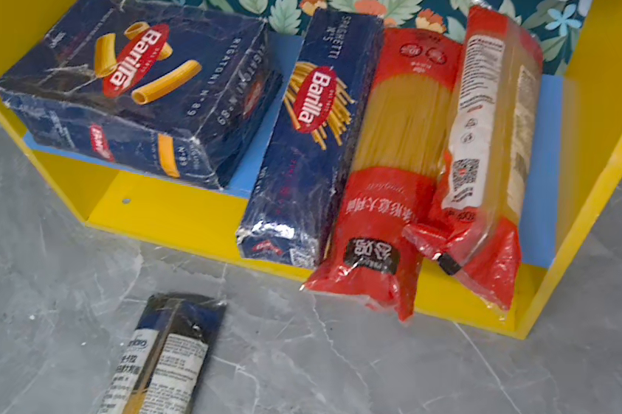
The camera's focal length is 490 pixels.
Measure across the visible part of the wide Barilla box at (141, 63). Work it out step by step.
Physical size ≈ 15.6 cm
Edges: (116, 162), (158, 1)
Size in pixels = sqrt((158 - 116)^2 + (162 - 1)^2) = 166 px
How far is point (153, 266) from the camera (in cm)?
55.1
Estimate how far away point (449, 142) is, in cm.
38.7
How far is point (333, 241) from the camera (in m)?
0.354
